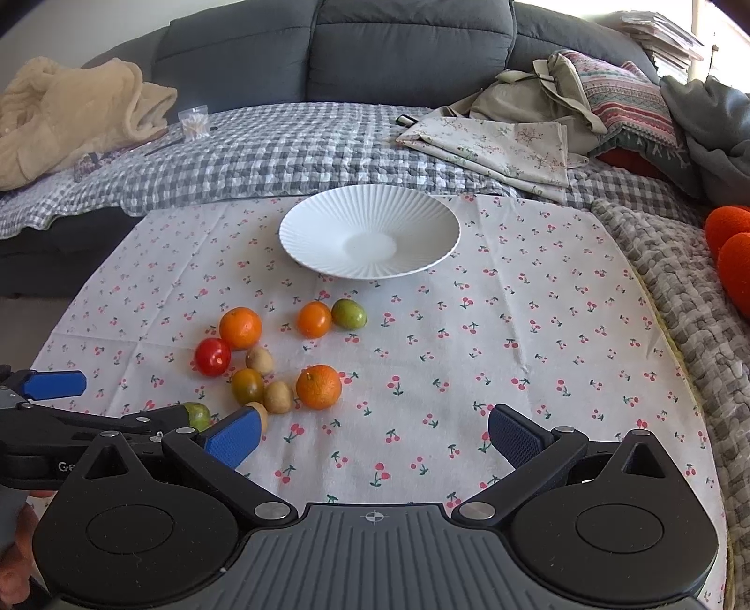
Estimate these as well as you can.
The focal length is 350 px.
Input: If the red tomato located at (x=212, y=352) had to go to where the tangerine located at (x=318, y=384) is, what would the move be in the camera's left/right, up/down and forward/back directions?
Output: 104 mm right, 21 mm down, 25 mm back.
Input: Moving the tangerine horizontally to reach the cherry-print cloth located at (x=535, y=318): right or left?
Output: Right.
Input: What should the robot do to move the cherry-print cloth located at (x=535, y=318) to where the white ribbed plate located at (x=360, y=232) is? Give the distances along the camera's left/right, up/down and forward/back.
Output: 191 mm left, 115 mm up, 98 mm forward.
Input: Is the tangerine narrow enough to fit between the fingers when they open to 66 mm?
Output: Yes.
